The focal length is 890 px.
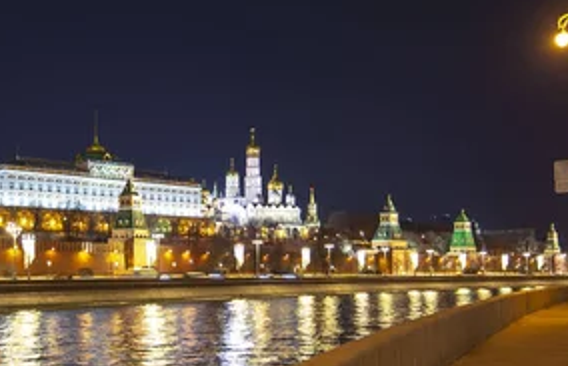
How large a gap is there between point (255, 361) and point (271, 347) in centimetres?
410

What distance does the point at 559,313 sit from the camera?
31037mm

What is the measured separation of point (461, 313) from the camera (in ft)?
56.1

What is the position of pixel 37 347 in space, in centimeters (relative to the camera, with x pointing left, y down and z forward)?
(734, 490, 2585)

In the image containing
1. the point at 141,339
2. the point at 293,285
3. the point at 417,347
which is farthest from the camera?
the point at 293,285

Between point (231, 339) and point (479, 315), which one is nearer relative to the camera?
point (479, 315)

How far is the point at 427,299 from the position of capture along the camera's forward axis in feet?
221

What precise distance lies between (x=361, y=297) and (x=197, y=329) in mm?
37722

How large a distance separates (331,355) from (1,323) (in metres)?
30.5

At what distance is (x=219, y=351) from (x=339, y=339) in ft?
21.3

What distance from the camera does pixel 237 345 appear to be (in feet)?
91.9

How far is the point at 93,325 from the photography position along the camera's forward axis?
116 feet

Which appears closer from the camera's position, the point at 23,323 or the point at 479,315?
the point at 479,315

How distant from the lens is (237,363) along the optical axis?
22.9 m

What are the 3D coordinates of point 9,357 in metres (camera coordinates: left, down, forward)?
(7.31, 4.65, 23.04)

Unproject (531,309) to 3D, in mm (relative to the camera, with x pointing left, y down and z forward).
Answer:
(-8401, 4355, 31850)

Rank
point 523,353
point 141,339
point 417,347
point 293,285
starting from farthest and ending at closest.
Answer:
1. point 293,285
2. point 141,339
3. point 523,353
4. point 417,347

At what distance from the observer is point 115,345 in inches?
1062

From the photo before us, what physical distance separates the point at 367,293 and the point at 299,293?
11.7m

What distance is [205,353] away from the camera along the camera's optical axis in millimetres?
25113

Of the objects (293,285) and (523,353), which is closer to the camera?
(523,353)

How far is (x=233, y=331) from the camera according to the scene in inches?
1326

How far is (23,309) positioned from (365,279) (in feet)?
136
